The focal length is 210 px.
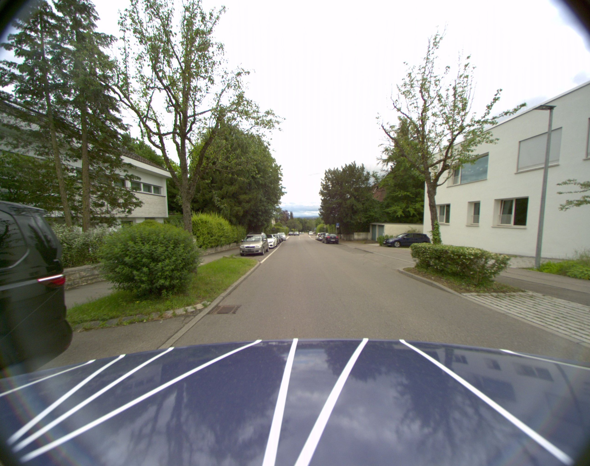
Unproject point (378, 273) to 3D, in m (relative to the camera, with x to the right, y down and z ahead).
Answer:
(3.24, 1.50, 8.14)

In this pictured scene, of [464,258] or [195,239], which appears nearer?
[464,258]

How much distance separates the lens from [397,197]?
30627 mm

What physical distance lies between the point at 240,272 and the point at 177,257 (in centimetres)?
372

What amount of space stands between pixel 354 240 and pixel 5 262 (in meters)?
32.0

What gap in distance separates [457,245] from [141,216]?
2557 cm

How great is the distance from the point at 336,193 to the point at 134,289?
110 feet

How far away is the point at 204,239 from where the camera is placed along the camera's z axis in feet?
43.9

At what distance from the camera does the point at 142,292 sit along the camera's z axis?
394 cm

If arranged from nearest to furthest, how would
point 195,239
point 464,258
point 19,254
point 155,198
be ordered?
point 19,254 → point 464,258 → point 195,239 → point 155,198

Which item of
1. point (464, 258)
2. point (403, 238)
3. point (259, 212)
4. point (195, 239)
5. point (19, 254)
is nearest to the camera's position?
point (19, 254)

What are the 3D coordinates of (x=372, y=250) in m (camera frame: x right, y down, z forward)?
(6.35, 1.30, 17.27)

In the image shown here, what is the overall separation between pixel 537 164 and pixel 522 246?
473cm

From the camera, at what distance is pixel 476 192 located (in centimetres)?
1560

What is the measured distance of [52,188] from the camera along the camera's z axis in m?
7.94

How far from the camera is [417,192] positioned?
35.9 m

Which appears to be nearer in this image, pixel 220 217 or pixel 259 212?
pixel 220 217

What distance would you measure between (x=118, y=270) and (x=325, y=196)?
95.9 feet

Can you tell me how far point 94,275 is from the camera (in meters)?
3.70

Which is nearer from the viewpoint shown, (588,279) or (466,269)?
(466,269)

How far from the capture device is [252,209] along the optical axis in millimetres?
20443

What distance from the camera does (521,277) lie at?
7.23 metres

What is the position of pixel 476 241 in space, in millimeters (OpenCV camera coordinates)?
(13671, 436, 15678)
